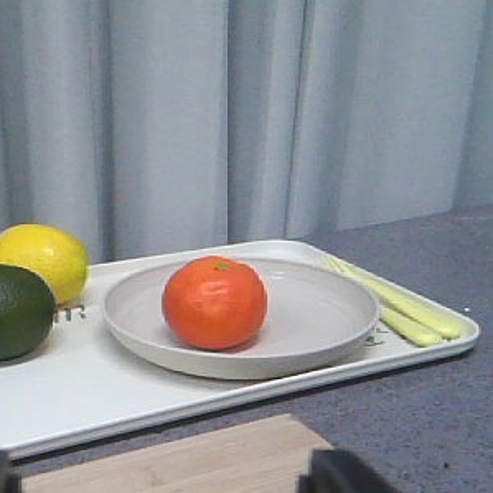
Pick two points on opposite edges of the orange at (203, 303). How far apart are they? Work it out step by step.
True size ≈ 7.0 cm
Edge pixels: (162, 303), (266, 303)
Apparent size = 266 - 162 = 104 px
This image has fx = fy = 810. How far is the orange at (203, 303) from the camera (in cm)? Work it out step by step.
Distance = focal length * true size / apparent size = 810 * 7.0 / 104 = 54.5 cm
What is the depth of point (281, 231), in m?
0.834
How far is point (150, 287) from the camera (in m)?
0.653
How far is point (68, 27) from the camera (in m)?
0.660
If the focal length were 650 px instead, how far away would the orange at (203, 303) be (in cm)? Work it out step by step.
Distance = focal length * true size / apparent size = 650 * 7.0 / 104 = 43.8 cm
